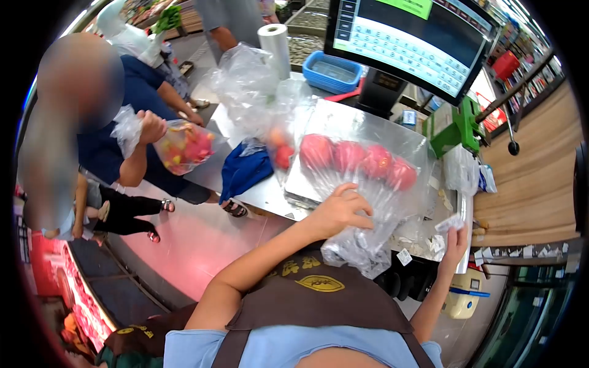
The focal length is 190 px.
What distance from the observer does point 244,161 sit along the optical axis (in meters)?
0.600

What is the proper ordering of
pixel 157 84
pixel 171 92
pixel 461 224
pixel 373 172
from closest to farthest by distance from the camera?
1. pixel 461 224
2. pixel 373 172
3. pixel 157 84
4. pixel 171 92

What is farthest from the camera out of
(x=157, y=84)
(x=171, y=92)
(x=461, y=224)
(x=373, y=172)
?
(x=171, y=92)

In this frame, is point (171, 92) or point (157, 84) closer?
point (157, 84)

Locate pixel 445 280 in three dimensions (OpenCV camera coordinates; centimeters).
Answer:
(28.1, 17.8, 25.2)

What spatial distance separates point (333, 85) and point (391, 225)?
0.543 metres

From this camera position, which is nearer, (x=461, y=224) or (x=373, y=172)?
(x=461, y=224)

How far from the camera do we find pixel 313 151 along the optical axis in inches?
15.23

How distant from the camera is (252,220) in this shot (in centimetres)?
137.7

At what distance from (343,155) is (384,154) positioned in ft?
0.336

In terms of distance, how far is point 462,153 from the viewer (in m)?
0.546

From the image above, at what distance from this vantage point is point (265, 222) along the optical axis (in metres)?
1.372

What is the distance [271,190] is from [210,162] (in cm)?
27.9

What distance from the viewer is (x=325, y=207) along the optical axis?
1.153 ft

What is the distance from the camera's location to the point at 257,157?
1.929ft

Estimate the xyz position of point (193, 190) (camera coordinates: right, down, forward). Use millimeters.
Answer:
(-500, 6, 775)

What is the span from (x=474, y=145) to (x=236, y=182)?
70.3 cm

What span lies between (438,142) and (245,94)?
617 mm

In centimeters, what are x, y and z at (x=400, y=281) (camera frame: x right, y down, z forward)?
(57.9, 53.6, 89.3)

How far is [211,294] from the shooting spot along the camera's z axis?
0.812 ft

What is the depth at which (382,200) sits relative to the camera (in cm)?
36.1

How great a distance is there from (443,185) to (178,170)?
93.6 centimetres

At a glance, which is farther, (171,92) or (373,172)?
(171,92)
